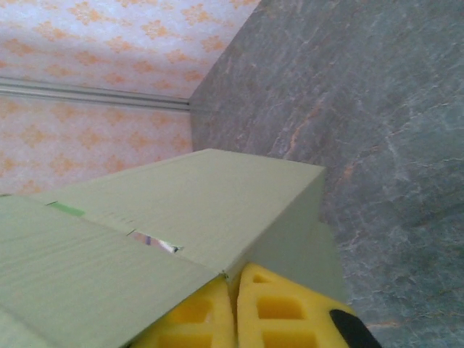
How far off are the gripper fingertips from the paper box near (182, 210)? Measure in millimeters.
36 mm
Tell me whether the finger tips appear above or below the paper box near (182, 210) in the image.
below
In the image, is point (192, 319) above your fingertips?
no
